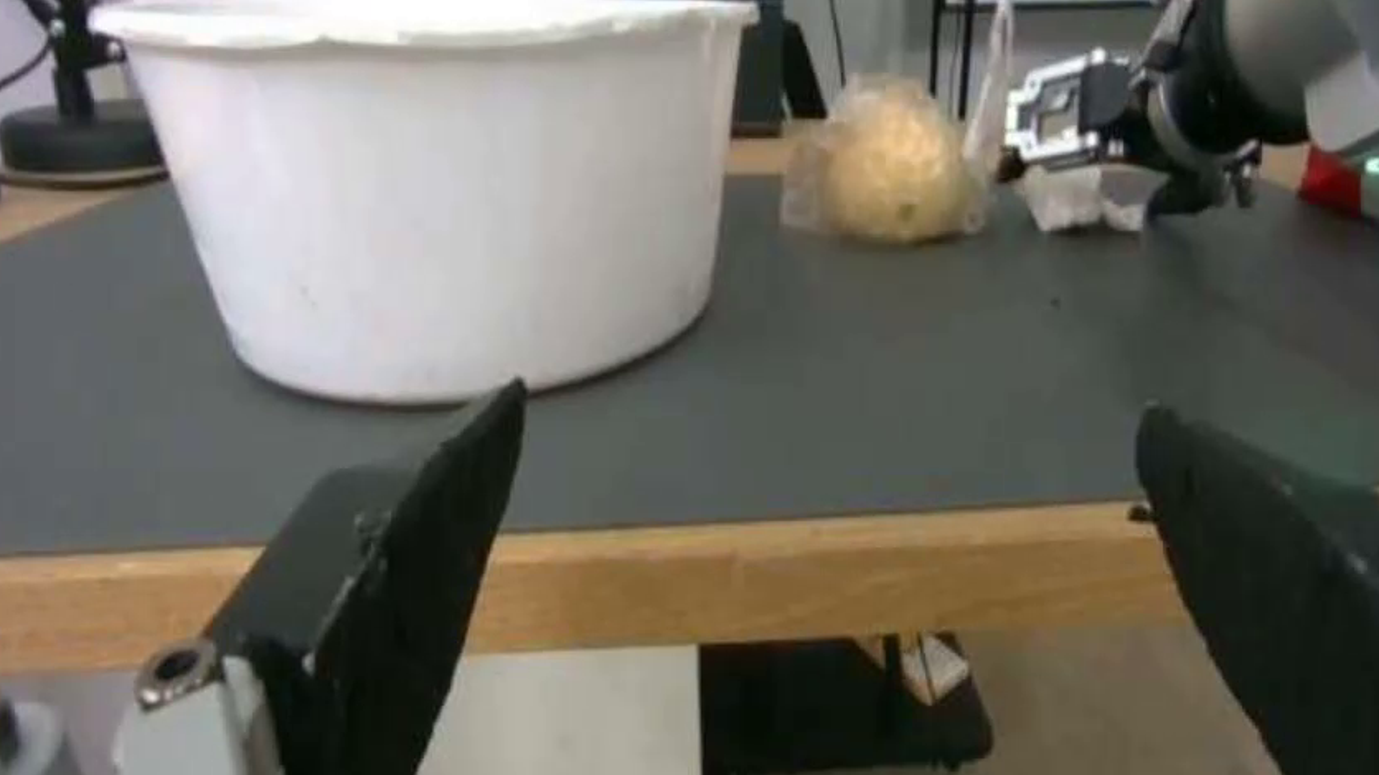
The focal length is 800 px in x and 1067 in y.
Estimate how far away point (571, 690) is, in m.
1.101
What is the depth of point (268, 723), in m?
0.075
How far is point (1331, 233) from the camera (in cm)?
45.4
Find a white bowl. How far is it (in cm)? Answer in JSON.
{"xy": [446, 208], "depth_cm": 22.3}
